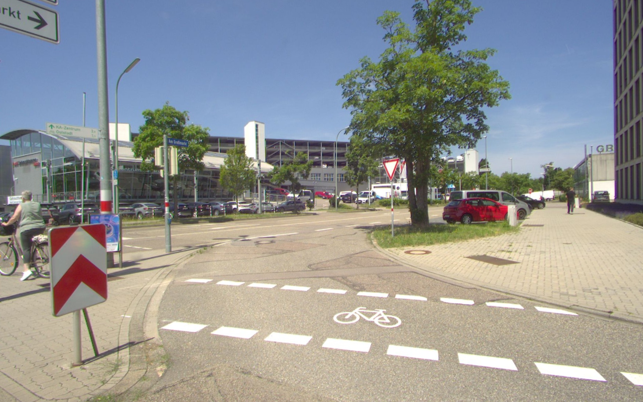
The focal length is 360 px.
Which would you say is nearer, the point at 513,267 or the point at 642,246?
the point at 513,267

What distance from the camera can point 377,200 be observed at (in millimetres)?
62969

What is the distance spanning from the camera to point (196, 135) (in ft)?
80.0

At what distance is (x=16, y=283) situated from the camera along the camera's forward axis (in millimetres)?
6814

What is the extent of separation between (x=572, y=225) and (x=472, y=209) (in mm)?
4439

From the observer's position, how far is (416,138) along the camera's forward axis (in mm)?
13263

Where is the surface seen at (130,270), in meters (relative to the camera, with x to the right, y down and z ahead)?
(-4.37, 1.52, 8.20)

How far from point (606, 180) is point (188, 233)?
214 ft

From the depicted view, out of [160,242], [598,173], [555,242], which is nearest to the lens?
[555,242]

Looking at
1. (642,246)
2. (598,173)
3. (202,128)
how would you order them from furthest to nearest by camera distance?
1. (598,173)
2. (202,128)
3. (642,246)

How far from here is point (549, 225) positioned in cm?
1789

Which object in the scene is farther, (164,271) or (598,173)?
(598,173)

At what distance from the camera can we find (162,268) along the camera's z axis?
8.53m

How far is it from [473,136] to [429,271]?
10478 mm

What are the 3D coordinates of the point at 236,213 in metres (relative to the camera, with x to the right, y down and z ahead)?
(-8.40, 1.18, 35.56)

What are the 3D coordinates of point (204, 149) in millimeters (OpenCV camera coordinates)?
(-7873, -3340, 24186)

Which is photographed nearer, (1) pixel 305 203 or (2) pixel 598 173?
(1) pixel 305 203

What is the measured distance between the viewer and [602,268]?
772 cm

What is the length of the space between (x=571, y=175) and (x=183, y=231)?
277 feet

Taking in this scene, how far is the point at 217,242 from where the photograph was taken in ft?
45.1

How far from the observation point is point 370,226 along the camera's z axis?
69.6 ft

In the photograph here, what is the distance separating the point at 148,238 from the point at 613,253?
52.9 ft

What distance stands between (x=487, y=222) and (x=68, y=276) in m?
17.5
